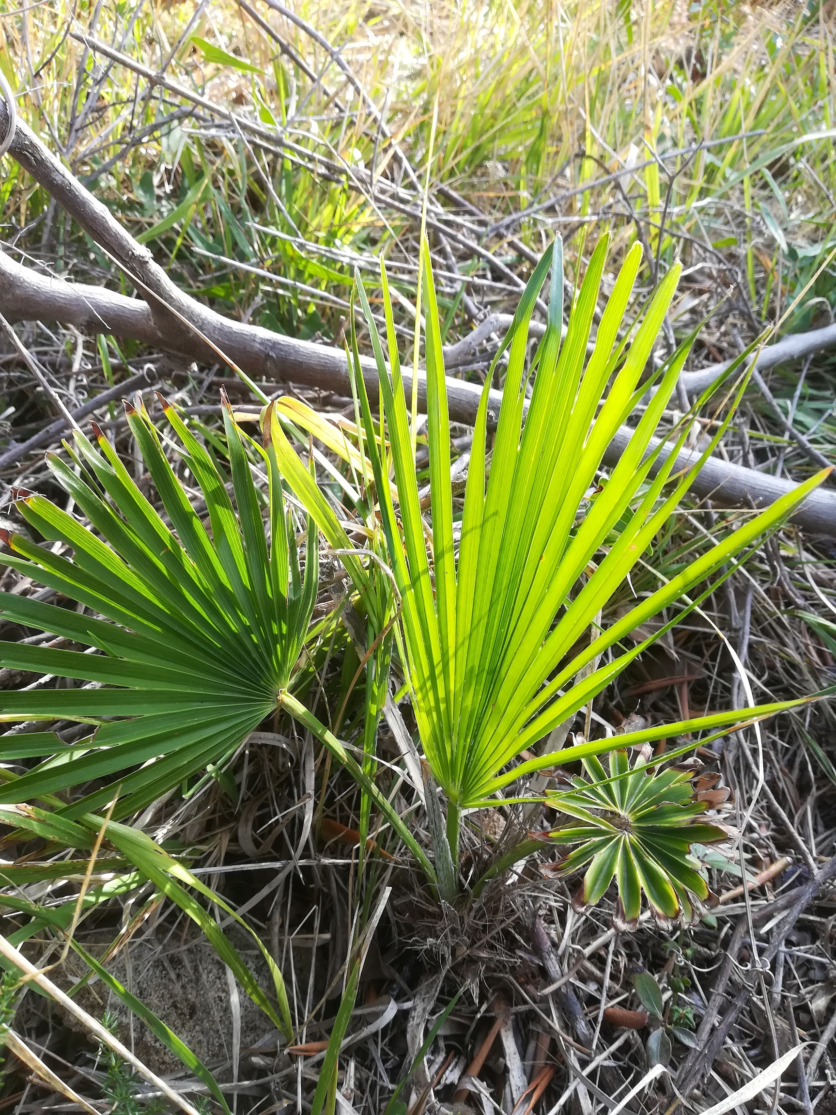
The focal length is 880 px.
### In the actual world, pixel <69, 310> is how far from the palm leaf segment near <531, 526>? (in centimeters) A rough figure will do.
Roughly 43 cm in a straight line.

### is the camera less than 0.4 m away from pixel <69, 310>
no

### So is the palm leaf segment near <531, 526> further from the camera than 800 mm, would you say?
no

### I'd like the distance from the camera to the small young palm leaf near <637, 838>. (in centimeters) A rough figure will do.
Roughly 49 cm from the viewpoint.

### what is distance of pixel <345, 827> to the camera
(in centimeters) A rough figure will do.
Maybe 60 cm.

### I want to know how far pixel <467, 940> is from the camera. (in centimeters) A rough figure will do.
Looks like 53 cm.

